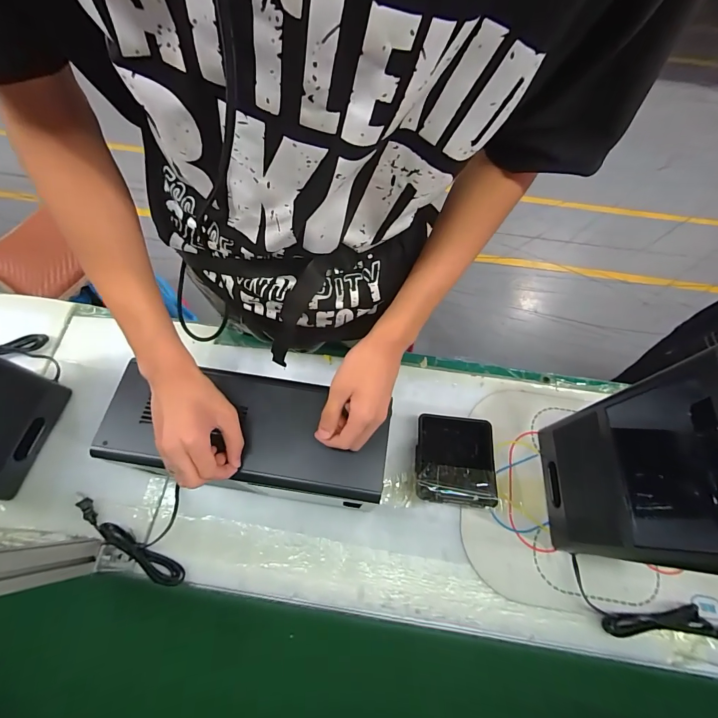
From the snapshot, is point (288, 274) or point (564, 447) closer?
point (288, 274)

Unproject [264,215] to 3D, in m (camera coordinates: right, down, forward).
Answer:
(-0.080, -0.121, 0.312)

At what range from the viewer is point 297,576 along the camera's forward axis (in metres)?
0.562

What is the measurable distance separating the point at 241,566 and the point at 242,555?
0.049 ft

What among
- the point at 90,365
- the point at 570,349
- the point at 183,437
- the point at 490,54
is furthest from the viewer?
the point at 570,349

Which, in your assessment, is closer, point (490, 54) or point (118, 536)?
point (490, 54)

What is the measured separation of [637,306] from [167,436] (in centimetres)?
193.6

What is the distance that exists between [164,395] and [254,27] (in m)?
0.320

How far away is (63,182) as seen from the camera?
31.9 centimetres

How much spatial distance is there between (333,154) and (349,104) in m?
0.034

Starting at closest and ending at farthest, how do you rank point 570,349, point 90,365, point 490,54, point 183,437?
point 490,54 < point 183,437 < point 90,365 < point 570,349

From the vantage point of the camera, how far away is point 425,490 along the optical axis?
0.559m

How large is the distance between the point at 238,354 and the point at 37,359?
364mm

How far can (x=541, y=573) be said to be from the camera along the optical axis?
57.2cm

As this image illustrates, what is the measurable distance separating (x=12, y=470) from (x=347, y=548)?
53.9 centimetres

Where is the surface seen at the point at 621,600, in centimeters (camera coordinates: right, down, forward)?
(39.3, 36.2, 55.7)

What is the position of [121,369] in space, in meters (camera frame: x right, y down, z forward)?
(-0.450, 0.019, 0.703)

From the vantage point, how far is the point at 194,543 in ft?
1.907

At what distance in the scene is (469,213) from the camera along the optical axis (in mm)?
366

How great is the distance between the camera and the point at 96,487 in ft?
1.971

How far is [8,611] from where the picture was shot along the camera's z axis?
2.178 ft

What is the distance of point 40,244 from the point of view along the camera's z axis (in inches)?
38.07

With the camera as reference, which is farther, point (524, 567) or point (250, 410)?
point (524, 567)
